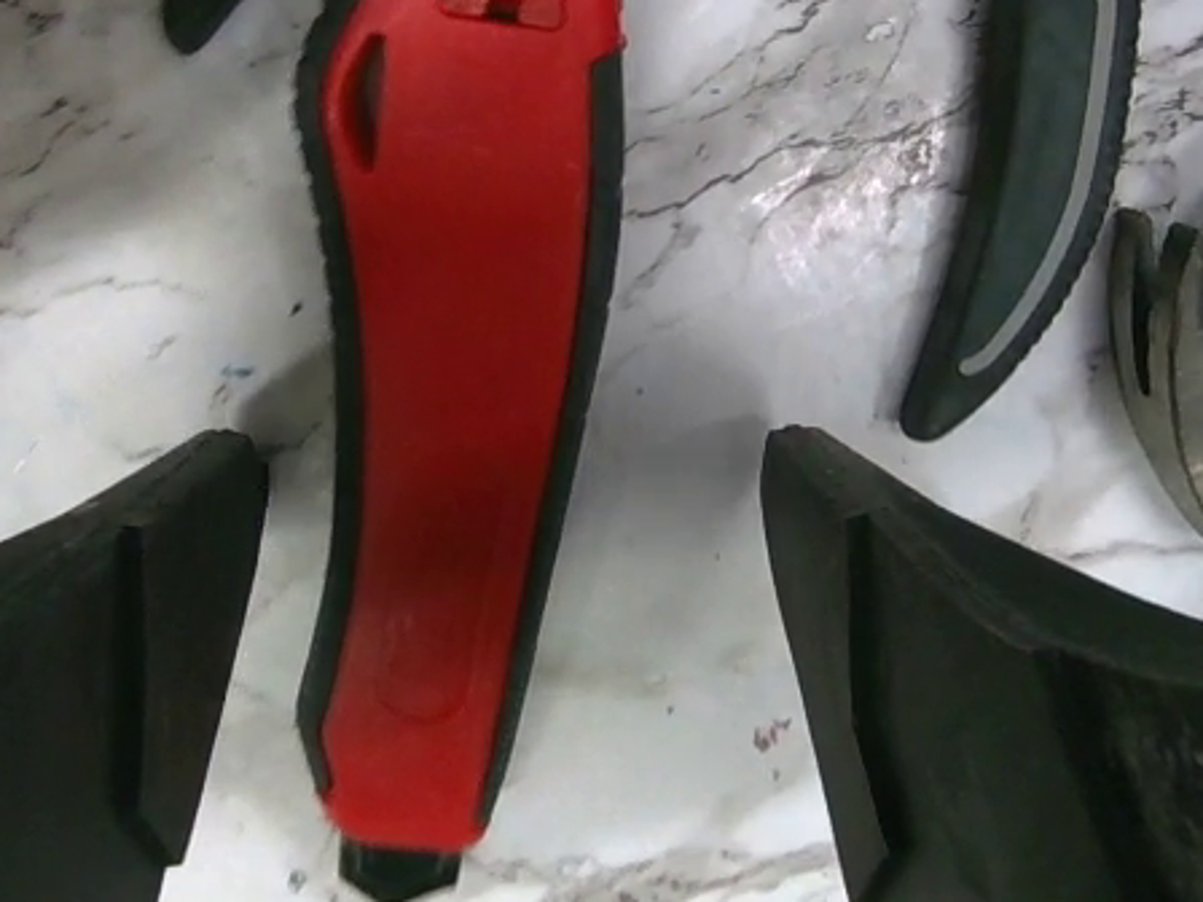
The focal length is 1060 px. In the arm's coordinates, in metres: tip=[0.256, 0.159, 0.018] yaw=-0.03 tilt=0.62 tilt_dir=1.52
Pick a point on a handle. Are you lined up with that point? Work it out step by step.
Handle: at (460, 60)
Going straight down, the gripper lands at: (512, 459)
Gap right in the picture ≈ -0.005 m
Gap up in the picture ≈ 0.055 m
Picture right, in the arm's axes = (cos(yaw), sin(yaw)) = (cos(-0.03), sin(-0.03)) = (1.000, -0.030)
Picture up, in the arm's axes = (-sin(yaw), cos(yaw)) = (0.030, 1.000)
Move = gap right · picture right + gap up · picture up = -0.005 · (1.000, -0.030) + 0.055 · (0.030, 1.000) = (-0.003, 0.055) m
New position = tip + move = (0.256, 0.159) + (-0.003, 0.055) = (0.253, 0.214) m
Length of the move = √((-0.003)² + 0.055²) = 0.055 m
Lined up (within 0.02 m)? 0.055 ≥ 0.02, so no
